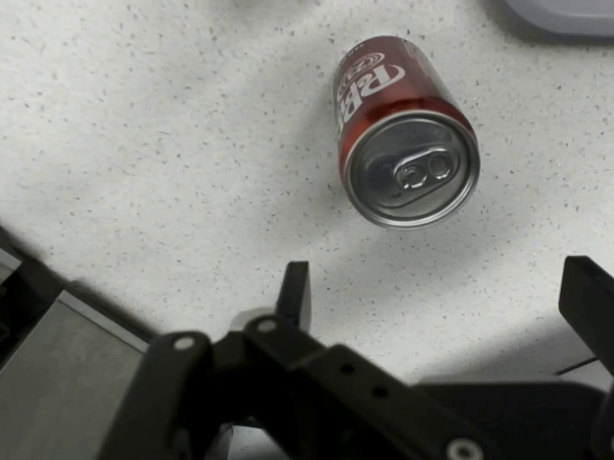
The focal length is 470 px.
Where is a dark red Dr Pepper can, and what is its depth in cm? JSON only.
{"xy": [408, 142], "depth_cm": 17.6}
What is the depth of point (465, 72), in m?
0.266
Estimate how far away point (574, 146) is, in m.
0.298
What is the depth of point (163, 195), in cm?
30.4
